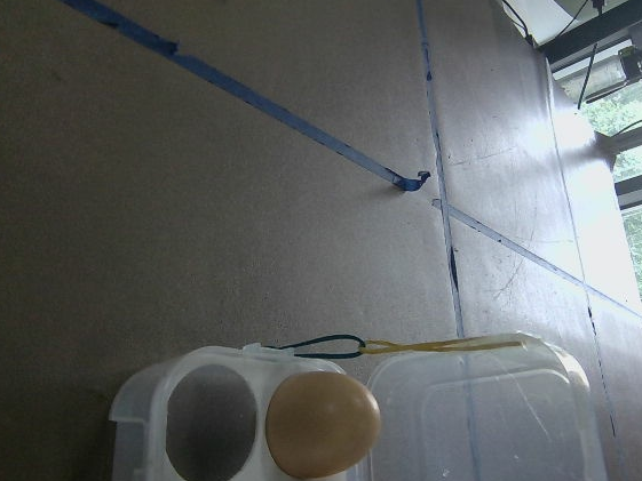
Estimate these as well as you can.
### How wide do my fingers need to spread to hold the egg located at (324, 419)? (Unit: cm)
Roughly 4.6 cm

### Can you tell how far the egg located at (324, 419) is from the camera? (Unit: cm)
Roughly 20.9 cm

